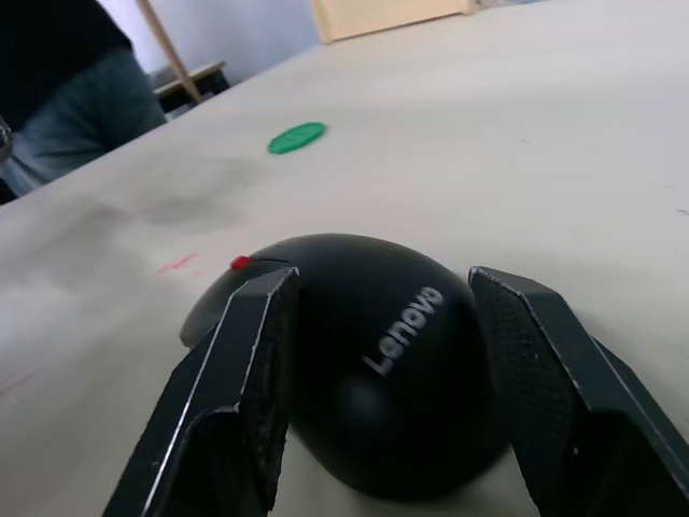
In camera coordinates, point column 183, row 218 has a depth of 29.0 centimetres.
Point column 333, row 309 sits 9.7 centimetres from the camera.
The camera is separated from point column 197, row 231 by 26.4 centimetres.
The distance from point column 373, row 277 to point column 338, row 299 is 1.0 centimetres.
